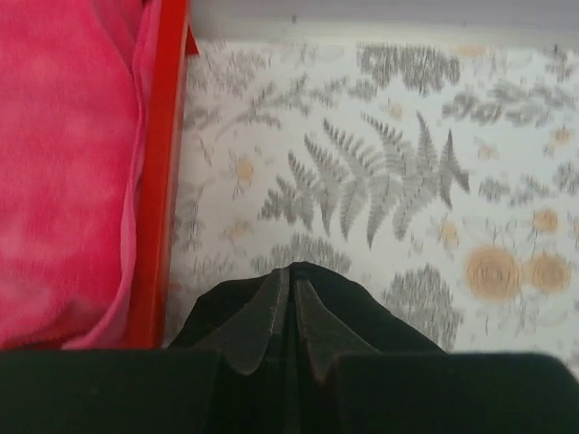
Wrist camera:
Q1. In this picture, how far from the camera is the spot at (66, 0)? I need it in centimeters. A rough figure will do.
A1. The distance between the lens and the spot at (66, 0) is 24 cm.

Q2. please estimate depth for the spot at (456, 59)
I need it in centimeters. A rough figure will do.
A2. The image puts the spot at (456, 59) at a depth of 33 cm.

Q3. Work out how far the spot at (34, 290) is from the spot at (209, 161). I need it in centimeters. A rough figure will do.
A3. The spot at (34, 290) and the spot at (209, 161) are 15 cm apart.

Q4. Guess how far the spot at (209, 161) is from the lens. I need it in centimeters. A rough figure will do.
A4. Relative to the camera, the spot at (209, 161) sits at a depth of 31 cm.

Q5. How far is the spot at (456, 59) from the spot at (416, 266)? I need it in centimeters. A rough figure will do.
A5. Taking depth into account, the spot at (456, 59) and the spot at (416, 266) are 17 cm apart.

